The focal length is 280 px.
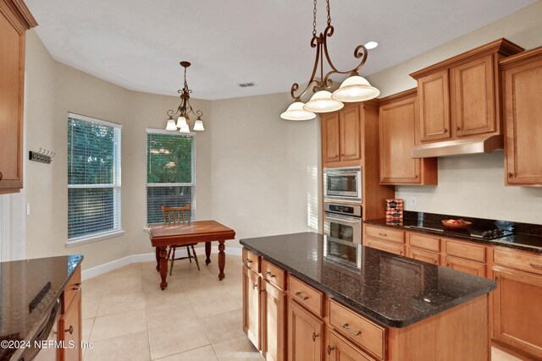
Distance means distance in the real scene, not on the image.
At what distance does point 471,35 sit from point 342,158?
195cm

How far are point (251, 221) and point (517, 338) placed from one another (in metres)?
3.87

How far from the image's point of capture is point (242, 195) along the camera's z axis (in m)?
5.33

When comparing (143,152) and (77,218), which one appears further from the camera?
(143,152)

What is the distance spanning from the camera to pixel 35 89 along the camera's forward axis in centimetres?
311

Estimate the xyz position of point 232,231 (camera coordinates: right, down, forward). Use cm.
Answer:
(-54, 72, 395)

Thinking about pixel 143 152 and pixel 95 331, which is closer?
pixel 95 331

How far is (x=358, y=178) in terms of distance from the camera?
12.1 ft

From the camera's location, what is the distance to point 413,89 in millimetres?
3316

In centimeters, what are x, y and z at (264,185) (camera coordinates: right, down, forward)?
(-12, 9, 516)

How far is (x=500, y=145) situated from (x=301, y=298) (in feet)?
7.75

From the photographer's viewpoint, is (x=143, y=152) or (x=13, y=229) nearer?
(x=13, y=229)

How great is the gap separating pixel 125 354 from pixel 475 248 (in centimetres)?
311

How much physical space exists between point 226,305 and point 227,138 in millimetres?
3176

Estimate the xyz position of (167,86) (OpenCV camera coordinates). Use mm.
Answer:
(-1736, -1573, 4684)

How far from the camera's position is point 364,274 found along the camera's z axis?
4.97ft

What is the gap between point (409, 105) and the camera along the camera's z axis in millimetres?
3445

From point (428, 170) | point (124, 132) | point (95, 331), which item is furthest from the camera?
point (124, 132)

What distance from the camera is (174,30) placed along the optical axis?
297 cm

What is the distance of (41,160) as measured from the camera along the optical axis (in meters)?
3.20

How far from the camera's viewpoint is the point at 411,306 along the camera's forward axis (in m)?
1.13

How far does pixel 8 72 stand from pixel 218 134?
13.2 ft

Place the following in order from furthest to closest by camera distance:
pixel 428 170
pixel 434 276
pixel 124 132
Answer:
pixel 124 132
pixel 428 170
pixel 434 276
